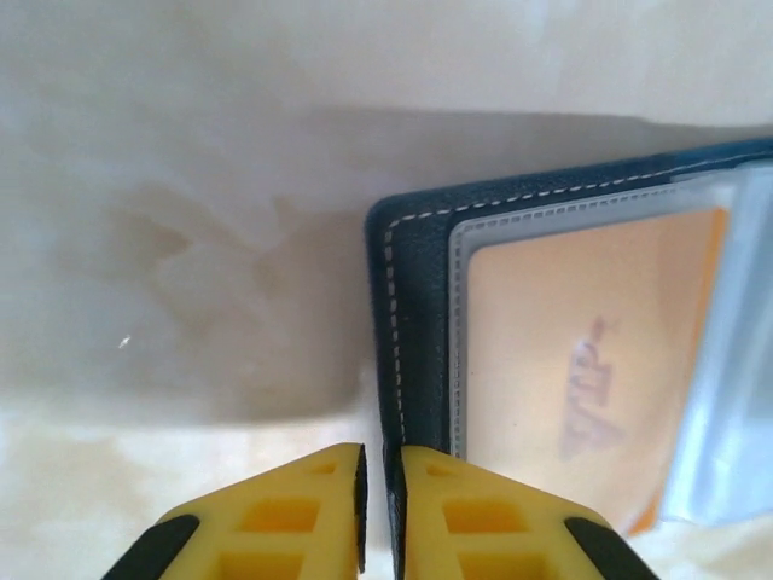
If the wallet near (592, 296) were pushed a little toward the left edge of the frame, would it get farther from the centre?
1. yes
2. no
2
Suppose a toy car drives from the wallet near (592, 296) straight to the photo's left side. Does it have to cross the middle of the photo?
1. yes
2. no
1
